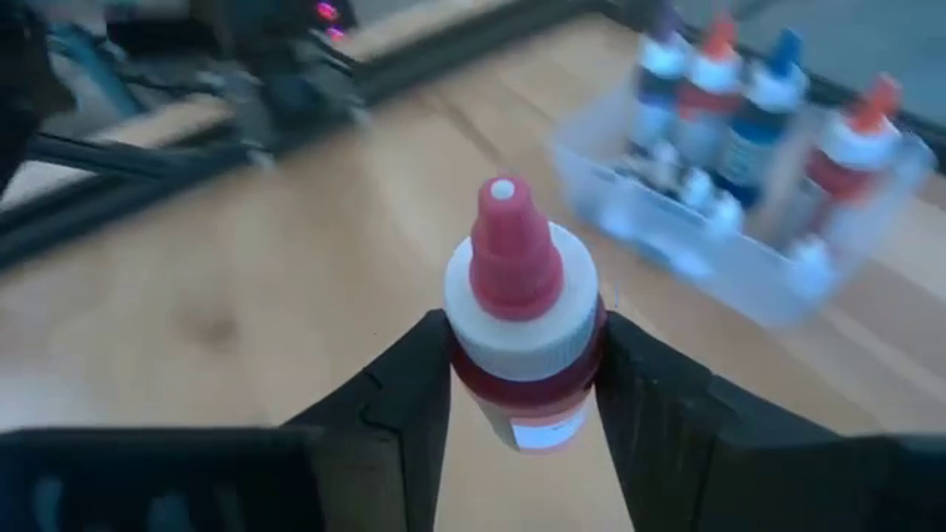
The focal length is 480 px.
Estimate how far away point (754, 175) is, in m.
0.318
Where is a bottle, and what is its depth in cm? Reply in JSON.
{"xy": [523, 309], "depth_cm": 8.0}
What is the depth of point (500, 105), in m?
0.476
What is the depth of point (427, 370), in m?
0.078
